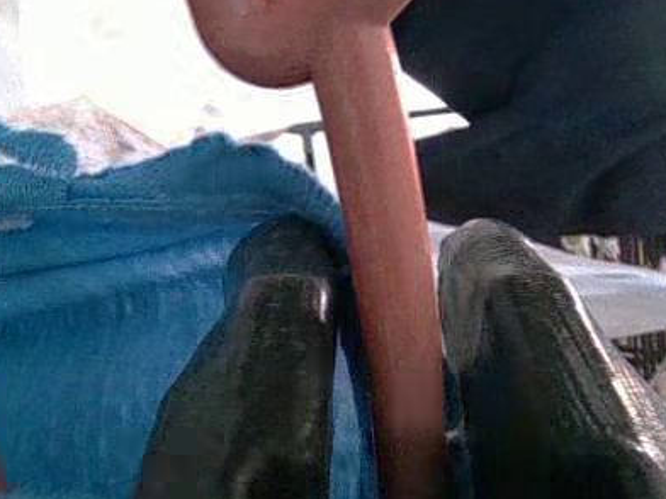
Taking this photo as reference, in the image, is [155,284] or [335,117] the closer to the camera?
[335,117]

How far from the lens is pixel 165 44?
1.044 metres

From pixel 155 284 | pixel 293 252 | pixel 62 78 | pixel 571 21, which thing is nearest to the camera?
pixel 293 252

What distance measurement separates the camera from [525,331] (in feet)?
0.217

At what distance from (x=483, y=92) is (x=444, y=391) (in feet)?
2.000

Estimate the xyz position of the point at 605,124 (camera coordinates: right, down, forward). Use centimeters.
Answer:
(23.5, -10.8, 59.2)

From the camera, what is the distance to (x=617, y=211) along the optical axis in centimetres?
69.7

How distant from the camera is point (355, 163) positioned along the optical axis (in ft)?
0.220

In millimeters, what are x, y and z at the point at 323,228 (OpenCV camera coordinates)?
(-1, -3, 90)

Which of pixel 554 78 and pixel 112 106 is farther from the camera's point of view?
pixel 112 106

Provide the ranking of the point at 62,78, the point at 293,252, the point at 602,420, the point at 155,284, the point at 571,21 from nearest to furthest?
the point at 602,420, the point at 293,252, the point at 155,284, the point at 571,21, the point at 62,78

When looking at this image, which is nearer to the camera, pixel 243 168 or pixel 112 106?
pixel 243 168

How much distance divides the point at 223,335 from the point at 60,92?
3.006 feet

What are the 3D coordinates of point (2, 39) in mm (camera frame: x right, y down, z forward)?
(-402, -255, 831)

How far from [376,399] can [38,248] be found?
70 mm

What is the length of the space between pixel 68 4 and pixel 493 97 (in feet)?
1.950

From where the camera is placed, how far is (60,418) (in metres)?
0.113

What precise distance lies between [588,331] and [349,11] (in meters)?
0.038

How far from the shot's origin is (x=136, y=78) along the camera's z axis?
39.19 inches

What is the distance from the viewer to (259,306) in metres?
0.071

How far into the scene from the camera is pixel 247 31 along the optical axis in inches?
2.82

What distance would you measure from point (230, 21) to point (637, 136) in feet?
1.926

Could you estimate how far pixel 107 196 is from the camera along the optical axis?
4.48 inches
